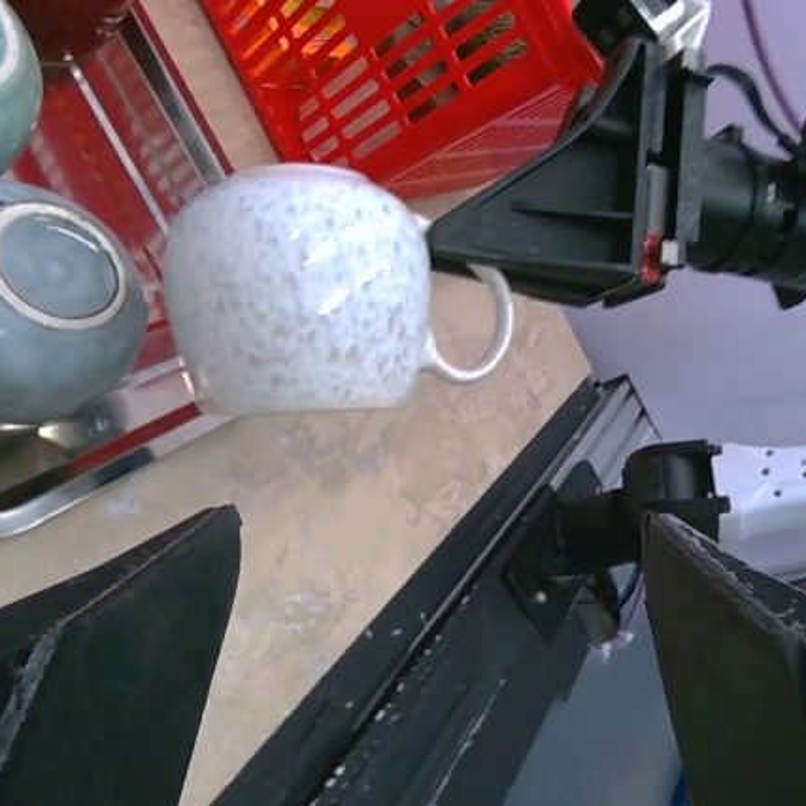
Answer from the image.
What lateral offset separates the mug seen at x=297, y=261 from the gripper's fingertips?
left by 1.9 inches

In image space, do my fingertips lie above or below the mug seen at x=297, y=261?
below

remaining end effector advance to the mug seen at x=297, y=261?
4.4 inches

